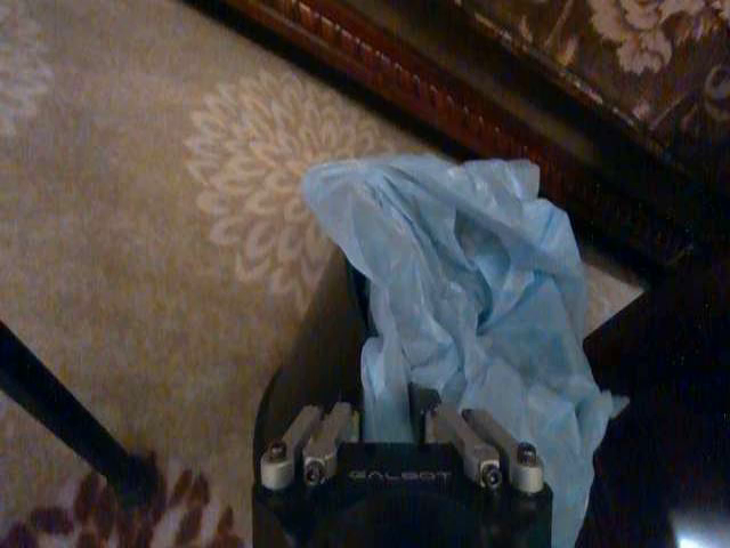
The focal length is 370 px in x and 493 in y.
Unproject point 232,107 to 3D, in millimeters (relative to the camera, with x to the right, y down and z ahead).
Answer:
(-242, -221, 644)

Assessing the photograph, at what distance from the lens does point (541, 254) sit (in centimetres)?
29.4

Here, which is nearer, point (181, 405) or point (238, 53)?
point (181, 405)

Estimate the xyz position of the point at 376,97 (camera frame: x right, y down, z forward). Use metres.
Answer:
(0.014, -0.318, 0.878)

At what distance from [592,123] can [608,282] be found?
383mm

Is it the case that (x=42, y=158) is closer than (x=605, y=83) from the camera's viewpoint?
Yes

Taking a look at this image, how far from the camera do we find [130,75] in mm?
574

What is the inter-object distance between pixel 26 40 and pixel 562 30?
788mm

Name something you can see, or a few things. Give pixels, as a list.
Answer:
- garbage bag (468, 297)
- bag film (388, 418)

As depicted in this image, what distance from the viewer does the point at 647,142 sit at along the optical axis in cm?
70.7

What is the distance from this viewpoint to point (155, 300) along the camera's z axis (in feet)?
1.456

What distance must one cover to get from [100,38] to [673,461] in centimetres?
96.1

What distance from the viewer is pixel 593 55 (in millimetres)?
607

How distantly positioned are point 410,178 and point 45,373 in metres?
0.264

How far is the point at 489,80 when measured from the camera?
2.411ft

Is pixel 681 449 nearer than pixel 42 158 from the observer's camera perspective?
No

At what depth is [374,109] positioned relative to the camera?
85.2 centimetres

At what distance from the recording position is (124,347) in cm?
40.6
